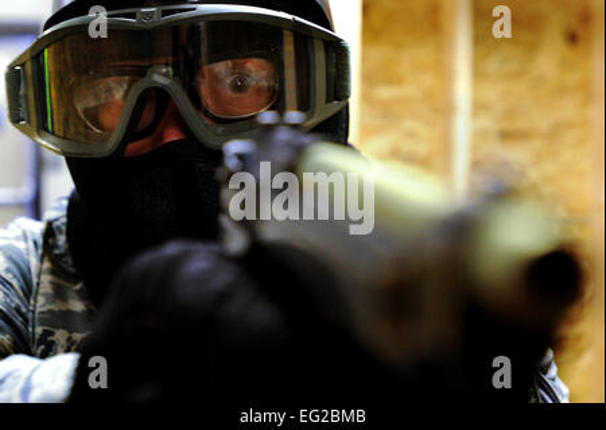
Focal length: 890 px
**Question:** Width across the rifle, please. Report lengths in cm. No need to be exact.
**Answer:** 8 cm

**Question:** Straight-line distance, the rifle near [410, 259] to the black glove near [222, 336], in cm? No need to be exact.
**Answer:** 11 cm

